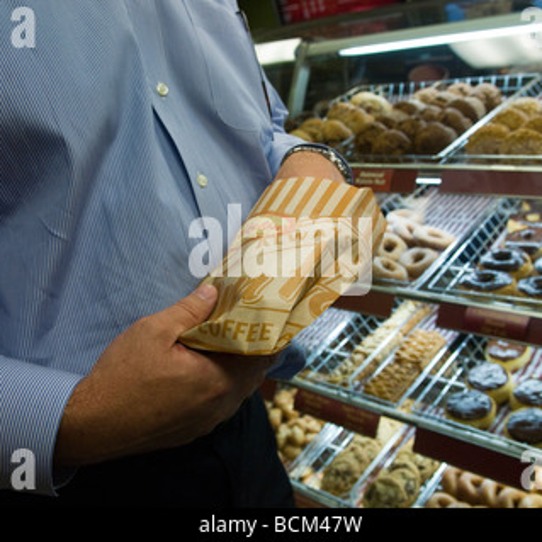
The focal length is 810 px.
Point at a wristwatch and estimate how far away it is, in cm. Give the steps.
Pixel: (327, 155)
Opposite edges: (296, 145), (354, 175)
Span in pixels = sqrt((354 - 296)^2 + (175 - 145)^2) = 65 px
Physical span: about 7.4 cm
Distance = focal length * physical span / span in pixels = 810 * 7.4 / 65 = 92.2 cm
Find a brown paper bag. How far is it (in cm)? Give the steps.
Pixel: (289, 265)
Opposite edges: (208, 349), (364, 189)
Span in pixels = sqrt((364 - 208)^2 + (349 - 189)^2) = 223 px
Physical span: about 19.5 cm
Distance = focal length * physical span / span in pixels = 810 * 19.5 / 223 = 70.8 cm
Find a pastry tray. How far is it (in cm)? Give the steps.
Pixel: (412, 87)
Opposite edges: (340, 145), (541, 75)
Span in pixels = sqrt((541 - 340)^2 + (145 - 75)^2) = 213 px
Physical span: about 35.7 cm
Distance = focal length * physical span / span in pixels = 810 * 35.7 / 213 = 135.8 cm
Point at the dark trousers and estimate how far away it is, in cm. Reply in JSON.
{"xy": [170, 474], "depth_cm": 84.7}
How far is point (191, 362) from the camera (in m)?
0.676
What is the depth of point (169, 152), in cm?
78.0
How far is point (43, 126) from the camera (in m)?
0.695
